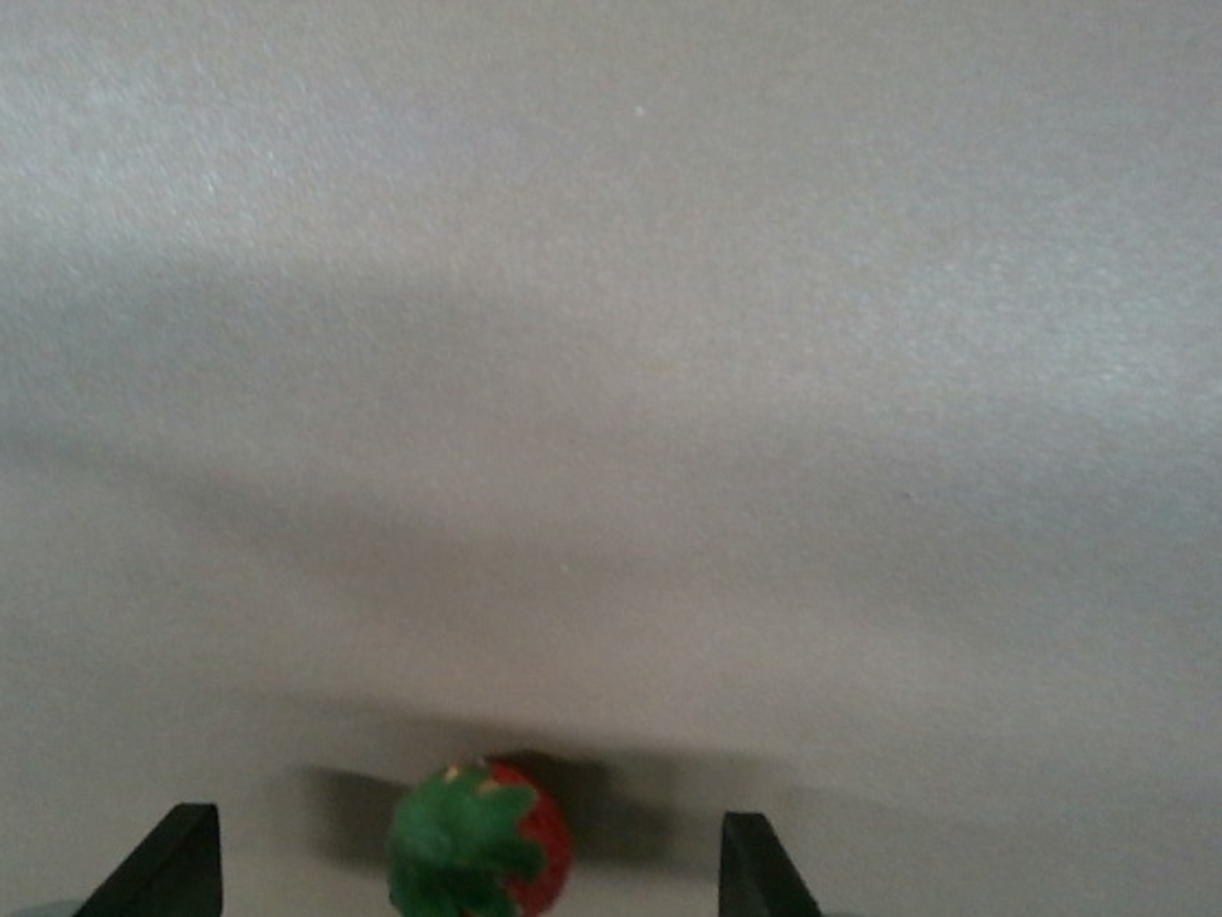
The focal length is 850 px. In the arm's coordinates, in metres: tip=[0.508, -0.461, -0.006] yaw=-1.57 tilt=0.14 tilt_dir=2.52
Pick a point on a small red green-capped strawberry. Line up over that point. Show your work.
Small red green-capped strawberry: at (478, 845)
Going straight down, the gripper lands at: (472, 859)
Offset right in the image ~ 0.005 m
Offset up in the image ~ 0.016 m
Image right, in the arm's axes = (cos(yaw), sin(yaw)) = (cos(-1.57), sin(-1.57)) = (0.001, -1.000)
Image up, in the arm's axes = (-sin(yaw), cos(yaw)) = (1.000, 0.001)
Move = offset right * image right + offset up * image up = 0.005 * (0.001, -1.000) + 0.016 * (1.000, 0.001) = (0.016, -0.005) m
New position = tip + move = (0.508, -0.461) + (0.016, -0.005) = (0.524, -0.466) m
Distance to move = sqrt(0.016**2 + (-0.005)**2) = 0.017 m
Lined up before the move (within 0.02 m)? 0.017 < 0.02, so yes
